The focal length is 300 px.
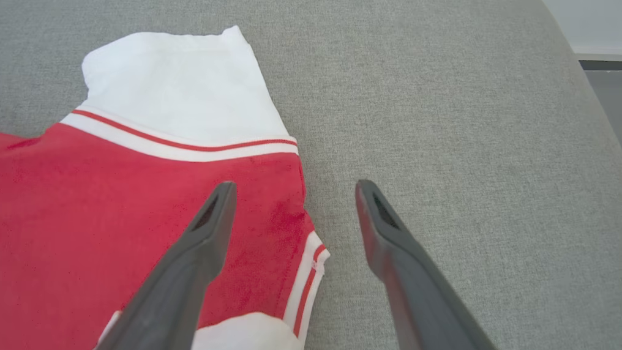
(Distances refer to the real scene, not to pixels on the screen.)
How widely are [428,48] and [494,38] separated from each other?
0.234ft

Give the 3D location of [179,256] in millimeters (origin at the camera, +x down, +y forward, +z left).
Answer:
(21, 76, 34)

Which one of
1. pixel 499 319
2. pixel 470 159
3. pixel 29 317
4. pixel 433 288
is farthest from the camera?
pixel 470 159

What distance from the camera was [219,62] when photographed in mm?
225

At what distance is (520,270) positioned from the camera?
0.20m

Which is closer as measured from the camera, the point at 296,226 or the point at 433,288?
the point at 433,288

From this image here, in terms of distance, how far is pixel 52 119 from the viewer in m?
0.20

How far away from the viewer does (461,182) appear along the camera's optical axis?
0.713 ft

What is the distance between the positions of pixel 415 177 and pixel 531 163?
0.319 ft

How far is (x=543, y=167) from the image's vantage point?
0.759 feet

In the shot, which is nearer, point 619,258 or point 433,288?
point 433,288

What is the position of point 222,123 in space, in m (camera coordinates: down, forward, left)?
(-0.035, 0.207, 0.061)

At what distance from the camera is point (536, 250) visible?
0.682 ft

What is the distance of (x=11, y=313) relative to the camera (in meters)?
0.16

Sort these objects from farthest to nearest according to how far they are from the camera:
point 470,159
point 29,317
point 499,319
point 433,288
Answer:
point 470,159 → point 499,319 → point 29,317 → point 433,288

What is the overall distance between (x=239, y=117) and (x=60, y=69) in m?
0.14

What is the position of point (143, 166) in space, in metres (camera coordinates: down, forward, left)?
(-0.005, 0.190, 0.107)

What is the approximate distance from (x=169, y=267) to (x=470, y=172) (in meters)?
0.21

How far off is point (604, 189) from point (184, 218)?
316 millimetres

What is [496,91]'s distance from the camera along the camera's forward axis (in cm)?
25.2

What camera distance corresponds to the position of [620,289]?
208 millimetres

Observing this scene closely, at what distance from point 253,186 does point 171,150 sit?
0.198ft

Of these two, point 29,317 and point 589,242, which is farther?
point 589,242
